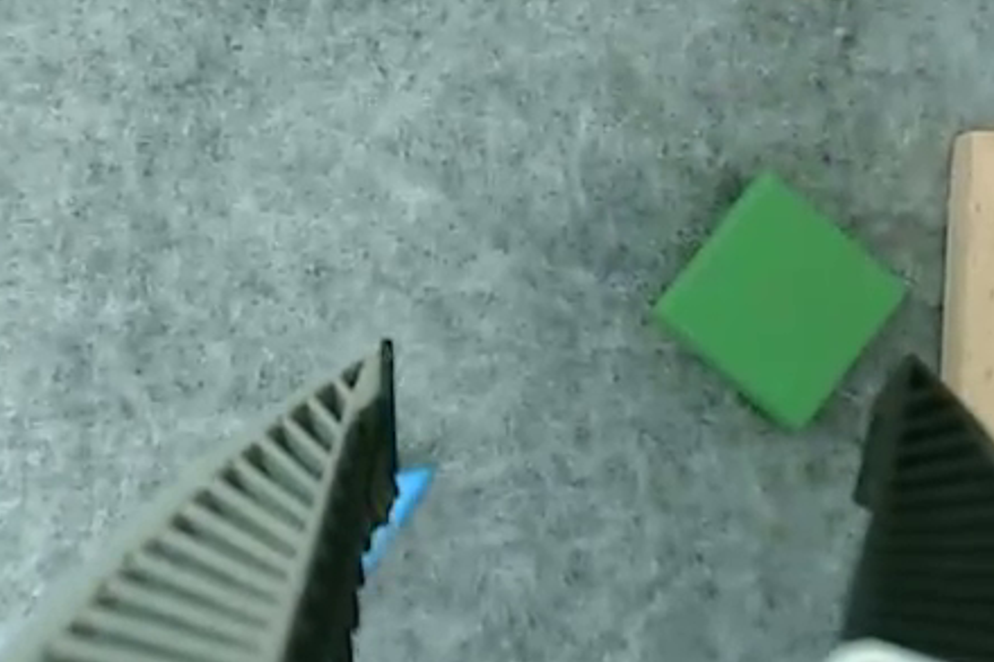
Question: The green square is how far from the camera?
Answer: 179 millimetres

Question: would the green square be more than 20 millimetres across
Answer: yes

